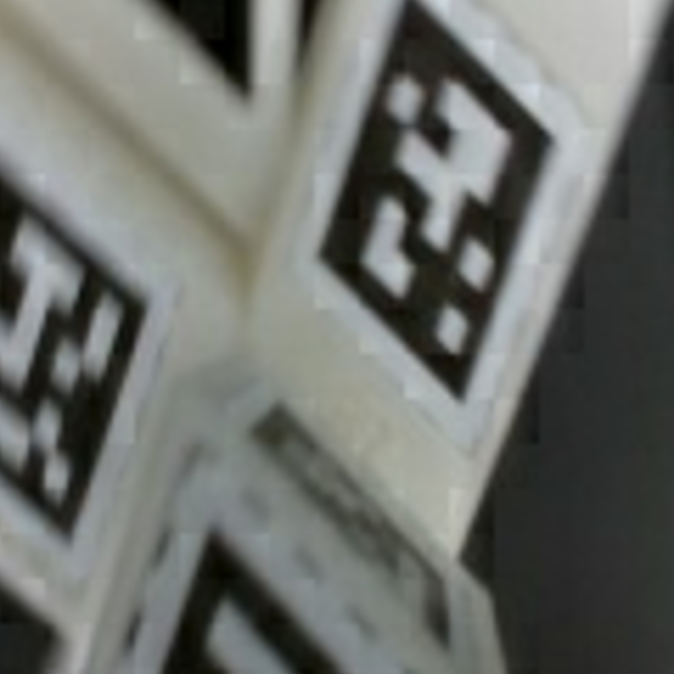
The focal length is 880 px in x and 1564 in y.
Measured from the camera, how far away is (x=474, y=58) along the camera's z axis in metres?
0.10

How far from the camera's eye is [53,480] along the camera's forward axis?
10.3cm

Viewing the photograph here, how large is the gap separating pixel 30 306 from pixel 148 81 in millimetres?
20

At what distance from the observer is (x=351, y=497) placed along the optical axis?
87 millimetres

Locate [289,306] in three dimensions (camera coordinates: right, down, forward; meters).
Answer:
(-0.006, -0.002, 0.103)

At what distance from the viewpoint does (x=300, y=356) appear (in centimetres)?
10.4

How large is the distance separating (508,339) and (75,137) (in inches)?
2.05

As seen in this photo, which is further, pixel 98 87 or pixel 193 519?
pixel 98 87

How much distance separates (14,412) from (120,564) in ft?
0.12

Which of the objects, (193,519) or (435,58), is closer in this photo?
(193,519)

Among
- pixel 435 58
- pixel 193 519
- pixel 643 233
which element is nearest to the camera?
pixel 193 519

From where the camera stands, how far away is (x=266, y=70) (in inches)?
4.17

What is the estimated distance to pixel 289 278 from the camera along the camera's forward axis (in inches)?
4.04

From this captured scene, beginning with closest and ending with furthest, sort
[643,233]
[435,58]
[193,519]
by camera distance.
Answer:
[193,519]
[435,58]
[643,233]

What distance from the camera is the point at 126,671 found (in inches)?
2.78

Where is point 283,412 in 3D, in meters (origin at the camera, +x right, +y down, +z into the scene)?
(-0.006, 0.004, 0.092)

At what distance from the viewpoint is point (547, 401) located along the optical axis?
8.37 inches

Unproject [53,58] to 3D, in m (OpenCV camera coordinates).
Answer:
(-0.033, -0.018, 0.103)

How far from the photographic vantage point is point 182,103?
0.11 m

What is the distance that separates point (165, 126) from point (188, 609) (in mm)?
46

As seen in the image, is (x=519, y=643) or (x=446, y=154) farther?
(x=519, y=643)

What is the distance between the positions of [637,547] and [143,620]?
0.17m
